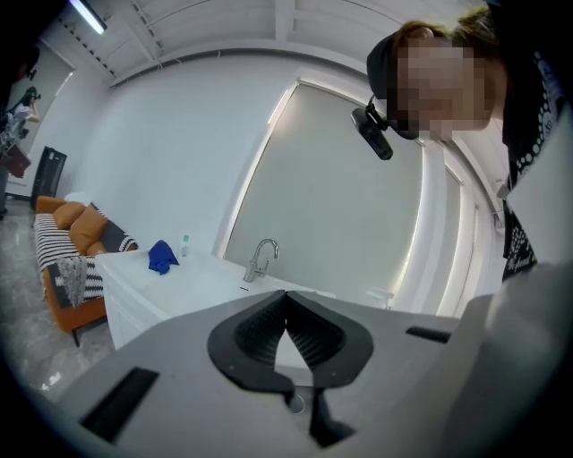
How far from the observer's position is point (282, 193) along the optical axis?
3.014 feet

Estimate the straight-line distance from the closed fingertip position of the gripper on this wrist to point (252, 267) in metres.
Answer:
0.59

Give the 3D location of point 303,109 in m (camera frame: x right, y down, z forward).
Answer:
(0.167, -1.010, 0.944)

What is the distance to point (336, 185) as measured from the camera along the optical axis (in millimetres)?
938

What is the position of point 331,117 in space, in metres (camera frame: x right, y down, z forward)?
(0.416, -0.948, 0.950)

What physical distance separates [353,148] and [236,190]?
0.97m

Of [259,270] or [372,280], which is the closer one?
[259,270]

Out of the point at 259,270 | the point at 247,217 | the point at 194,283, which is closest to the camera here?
the point at 194,283

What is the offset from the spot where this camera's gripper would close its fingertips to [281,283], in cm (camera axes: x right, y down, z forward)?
(-1.9, 26.2, 61.3)

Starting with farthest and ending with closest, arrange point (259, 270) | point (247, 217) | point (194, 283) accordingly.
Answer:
point (247, 217)
point (259, 270)
point (194, 283)

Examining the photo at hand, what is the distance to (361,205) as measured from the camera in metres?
0.95

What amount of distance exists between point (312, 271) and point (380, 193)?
845 millimetres

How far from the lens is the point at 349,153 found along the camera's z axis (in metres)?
0.95

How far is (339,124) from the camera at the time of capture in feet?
3.12

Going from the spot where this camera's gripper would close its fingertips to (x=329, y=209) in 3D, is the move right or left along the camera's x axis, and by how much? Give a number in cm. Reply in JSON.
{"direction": "right", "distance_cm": 31.5}

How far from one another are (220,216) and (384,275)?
134.0 centimetres

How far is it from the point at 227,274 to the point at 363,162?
1.26 m

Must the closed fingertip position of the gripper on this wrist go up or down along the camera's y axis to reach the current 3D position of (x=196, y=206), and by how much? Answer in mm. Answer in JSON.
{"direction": "up", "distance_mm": 177}

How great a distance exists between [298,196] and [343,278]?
0.70 metres

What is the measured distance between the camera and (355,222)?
3.105 ft

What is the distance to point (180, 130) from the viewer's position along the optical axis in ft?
2.42

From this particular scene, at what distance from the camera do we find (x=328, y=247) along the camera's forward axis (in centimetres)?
93.0

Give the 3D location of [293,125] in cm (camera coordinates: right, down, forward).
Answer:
(7.7, -81.3, 93.7)

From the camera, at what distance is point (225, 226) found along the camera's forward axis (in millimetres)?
803

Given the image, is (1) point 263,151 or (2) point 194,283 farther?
(1) point 263,151

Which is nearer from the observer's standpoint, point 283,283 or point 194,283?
point 194,283

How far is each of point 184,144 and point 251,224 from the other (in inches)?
29.70
